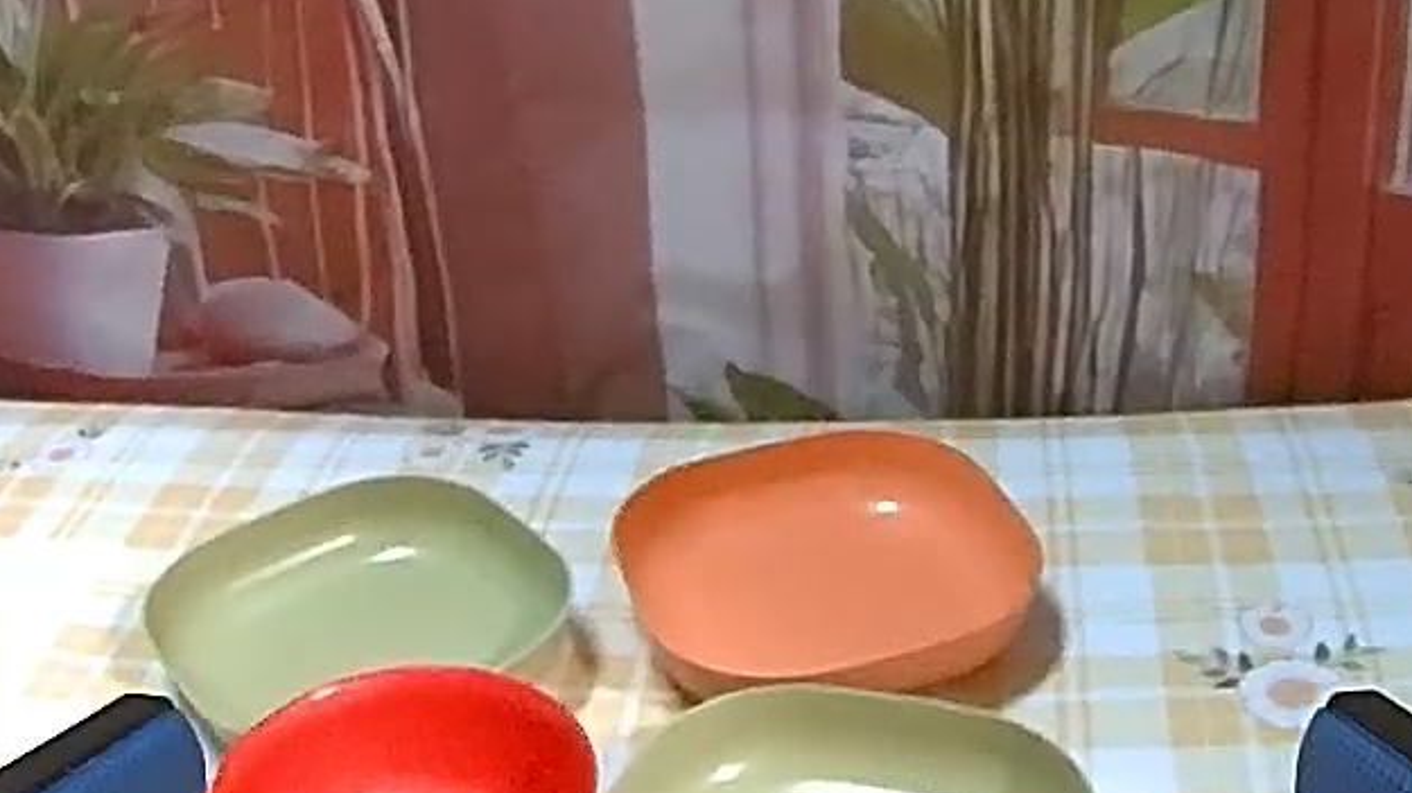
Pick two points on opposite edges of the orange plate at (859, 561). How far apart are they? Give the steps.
Real size ≈ 15.3 cm
Opposite edges: (620, 563), (1040, 554)
Apparent size = √((1040 − 620)² + (563 − 554)²) = 420 px
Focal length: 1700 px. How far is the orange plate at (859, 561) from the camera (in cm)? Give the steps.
Distance from the camera = focal length × real size / apparent size = 1700 × 15.3 / 420 = 61.9 cm
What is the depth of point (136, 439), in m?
0.76
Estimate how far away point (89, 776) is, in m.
0.11
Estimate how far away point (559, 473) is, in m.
0.71
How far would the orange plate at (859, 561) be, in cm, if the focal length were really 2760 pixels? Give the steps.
Distance from the camera = focal length × real size / apparent size = 2760 × 15.3 / 420 = 100.5 cm
